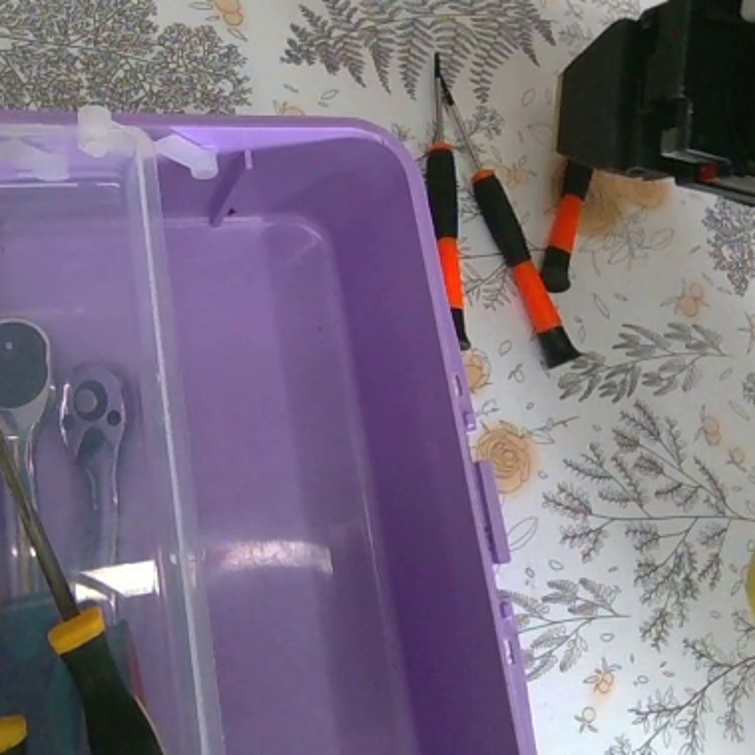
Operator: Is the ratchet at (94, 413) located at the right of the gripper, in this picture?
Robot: No
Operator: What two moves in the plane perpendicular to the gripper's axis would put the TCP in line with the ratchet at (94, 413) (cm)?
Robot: Move the gripper 8.5 cm left and 7.9 cm down.
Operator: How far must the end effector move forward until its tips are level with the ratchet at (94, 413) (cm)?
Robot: I'd say 14.0 cm.
